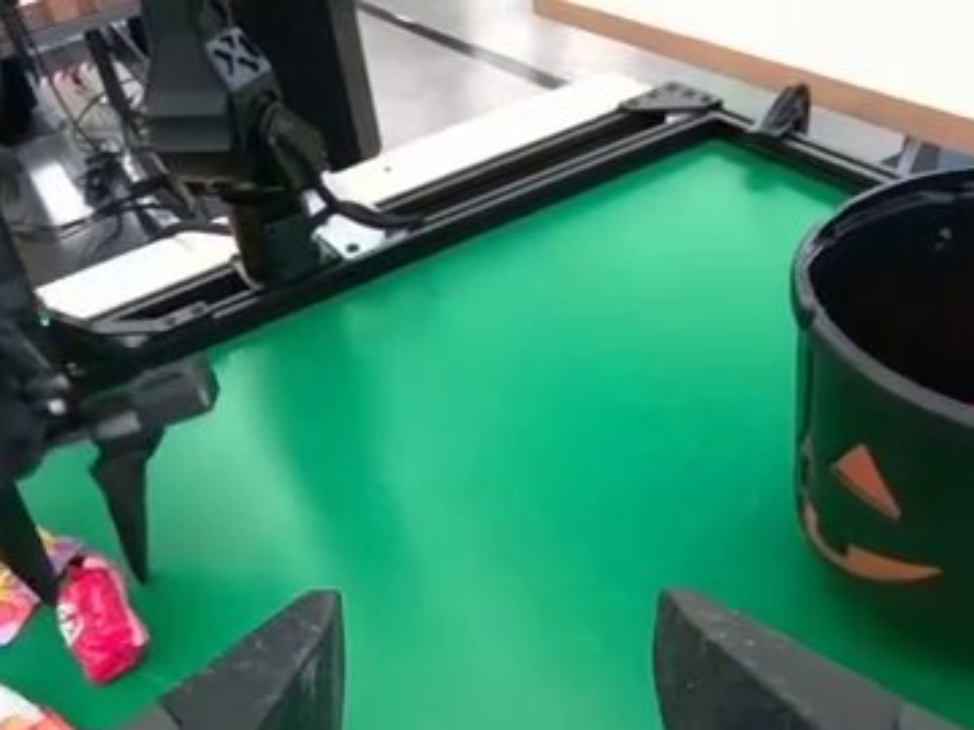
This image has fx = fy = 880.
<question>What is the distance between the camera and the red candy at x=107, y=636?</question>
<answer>roughly 411 millimeters</answer>
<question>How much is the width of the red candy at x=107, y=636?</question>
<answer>roughly 34 millimeters</answer>
